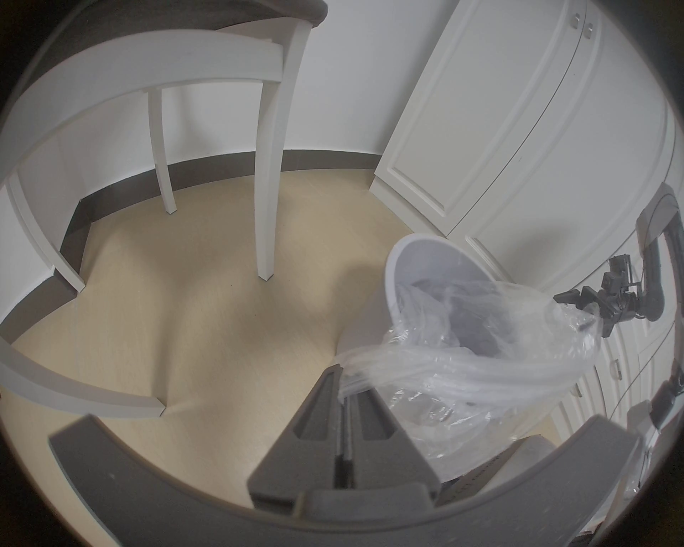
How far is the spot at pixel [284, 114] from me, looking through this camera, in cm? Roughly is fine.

I'd estimate 16 cm.

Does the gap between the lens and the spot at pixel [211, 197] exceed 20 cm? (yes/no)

yes

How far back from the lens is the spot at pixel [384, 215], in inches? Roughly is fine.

That's 28 in.

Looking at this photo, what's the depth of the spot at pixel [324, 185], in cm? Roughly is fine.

Roughly 71 cm.

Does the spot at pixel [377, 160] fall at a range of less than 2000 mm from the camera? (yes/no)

yes

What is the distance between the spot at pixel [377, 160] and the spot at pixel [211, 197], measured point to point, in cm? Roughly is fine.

About 88 cm, straight-line.

